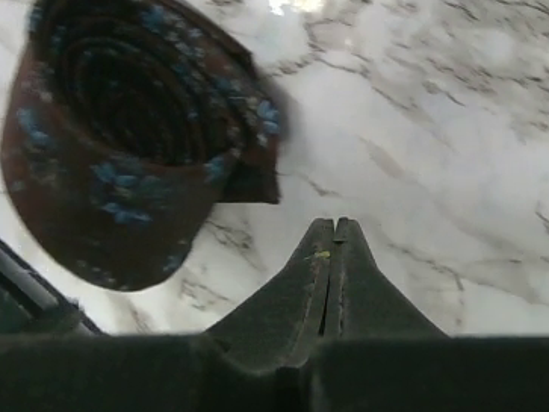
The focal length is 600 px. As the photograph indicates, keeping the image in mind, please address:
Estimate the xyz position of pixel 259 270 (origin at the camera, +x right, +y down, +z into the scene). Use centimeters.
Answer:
(-0.6, 2.6, 25.5)

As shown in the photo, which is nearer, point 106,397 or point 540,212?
point 106,397

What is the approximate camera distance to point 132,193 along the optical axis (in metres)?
0.189

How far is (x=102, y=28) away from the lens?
218 mm

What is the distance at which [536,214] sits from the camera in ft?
0.576

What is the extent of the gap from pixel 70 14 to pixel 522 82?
5.92 inches

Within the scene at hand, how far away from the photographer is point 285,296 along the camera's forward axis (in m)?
0.097

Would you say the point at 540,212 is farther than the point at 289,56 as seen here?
No

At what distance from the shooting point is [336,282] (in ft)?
0.334

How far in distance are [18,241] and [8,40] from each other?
0.117m

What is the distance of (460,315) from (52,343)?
187 mm

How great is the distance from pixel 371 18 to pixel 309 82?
0.034 metres

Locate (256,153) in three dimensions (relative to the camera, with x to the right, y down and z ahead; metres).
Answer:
(-0.006, -0.019, 0.215)

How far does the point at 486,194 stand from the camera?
183 mm

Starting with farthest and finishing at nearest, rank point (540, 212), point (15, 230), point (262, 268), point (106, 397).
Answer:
1. point (15, 230)
2. point (262, 268)
3. point (540, 212)
4. point (106, 397)

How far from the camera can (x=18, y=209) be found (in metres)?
0.221

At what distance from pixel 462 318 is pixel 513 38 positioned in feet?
0.323

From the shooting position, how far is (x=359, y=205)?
214 mm

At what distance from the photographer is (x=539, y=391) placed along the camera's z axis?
0.031 meters

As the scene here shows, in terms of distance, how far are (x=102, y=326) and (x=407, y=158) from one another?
0.702 ft

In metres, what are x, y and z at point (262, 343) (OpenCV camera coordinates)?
(-0.001, 0.017, 0.078)

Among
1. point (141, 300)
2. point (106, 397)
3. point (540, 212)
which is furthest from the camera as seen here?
point (141, 300)

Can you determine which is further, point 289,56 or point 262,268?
point 262,268
